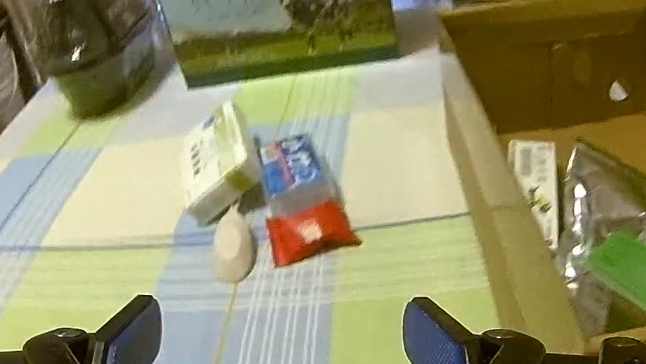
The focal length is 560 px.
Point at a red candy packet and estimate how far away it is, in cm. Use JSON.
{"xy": [322, 228], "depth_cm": 41.3}
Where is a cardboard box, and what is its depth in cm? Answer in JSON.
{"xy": [626, 70], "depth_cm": 42.5}
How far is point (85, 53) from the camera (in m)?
0.630
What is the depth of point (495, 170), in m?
0.273
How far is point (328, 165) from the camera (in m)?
0.503
